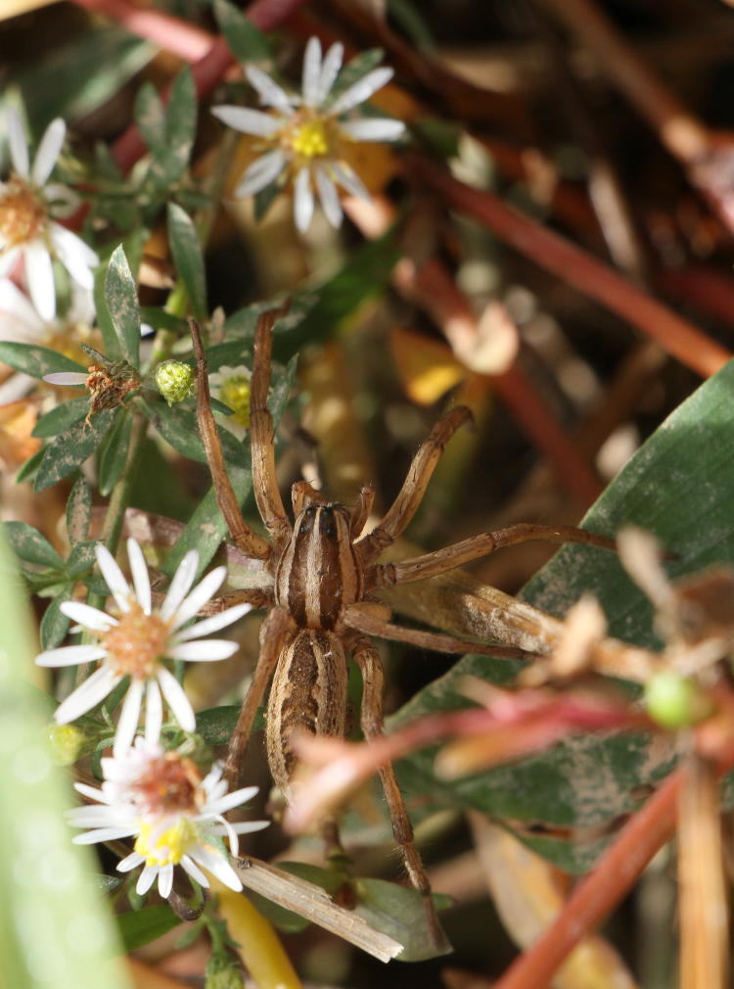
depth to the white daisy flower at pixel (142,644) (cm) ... 8.7
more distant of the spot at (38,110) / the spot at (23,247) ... spot at (38,110)
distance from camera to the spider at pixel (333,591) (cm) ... 9.9
